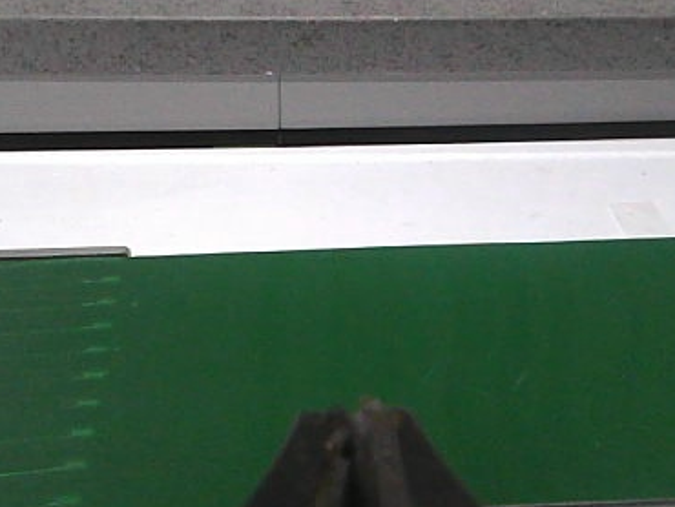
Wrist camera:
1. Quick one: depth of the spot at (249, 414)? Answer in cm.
35.4 centimetres.
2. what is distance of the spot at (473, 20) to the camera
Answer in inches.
22.3 inches.
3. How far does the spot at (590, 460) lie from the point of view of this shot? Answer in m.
0.339 metres.
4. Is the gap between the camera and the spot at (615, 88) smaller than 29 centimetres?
No.
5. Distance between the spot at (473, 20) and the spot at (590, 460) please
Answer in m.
0.321 metres.
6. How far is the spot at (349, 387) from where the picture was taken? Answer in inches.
14.4 inches.
